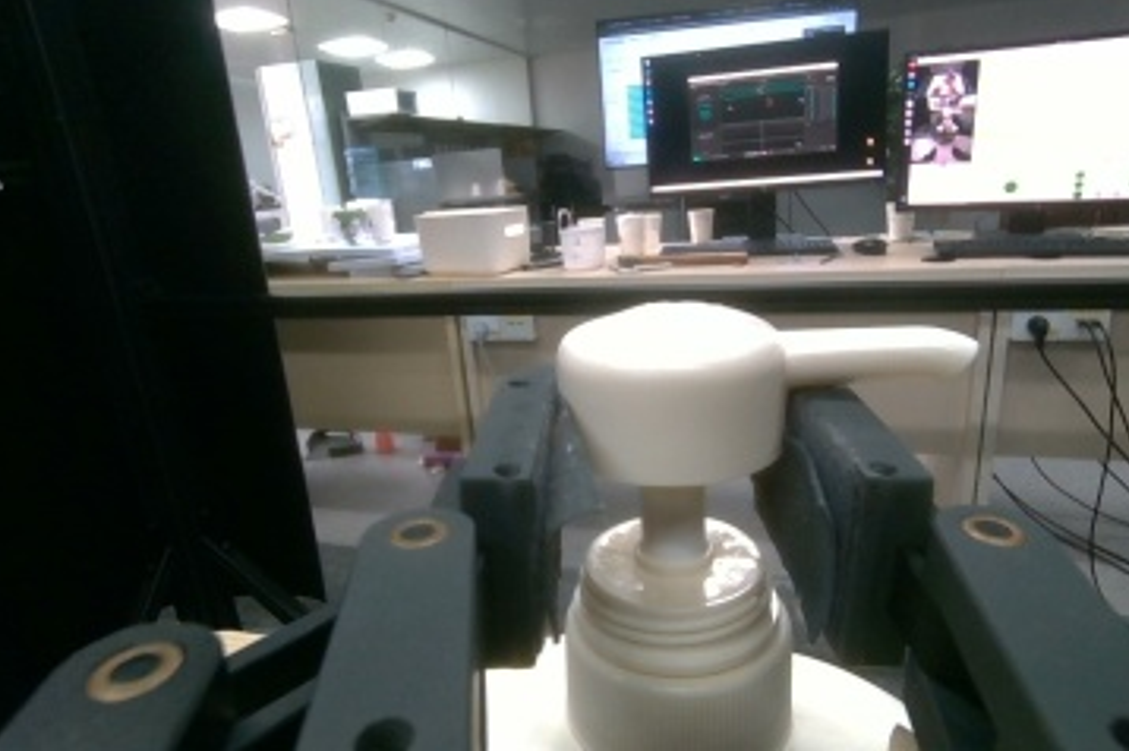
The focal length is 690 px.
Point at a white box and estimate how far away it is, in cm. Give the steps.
Pixel: (474, 238)
Edges: (421, 241), (528, 241)
Apparent size = 528 - 421 = 107 px
True size ≈ 26.2 cm
Depth = focal length * true size / apparent size = 690 * 26.2 / 107 = 169.0 cm
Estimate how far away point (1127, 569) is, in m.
1.50
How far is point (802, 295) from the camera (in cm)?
105.4
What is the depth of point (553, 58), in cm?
424.1
